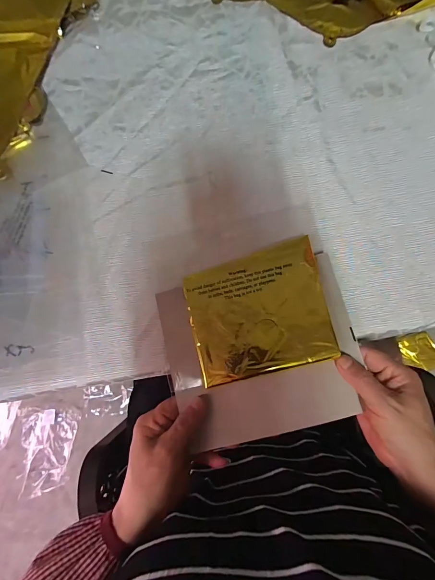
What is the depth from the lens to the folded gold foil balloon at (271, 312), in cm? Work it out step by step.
Edges: (191, 330), (325, 296)
True size parallel to the image plane ≈ 14.3 cm
Size in the image = sqrt((325 - 191)^2 + (330 - 296)^2) = 138 px
Focal length ≈ 300 px
Depth = focal length * true size / size in the image = 300 * 14.3 / 138 = 31.1 cm
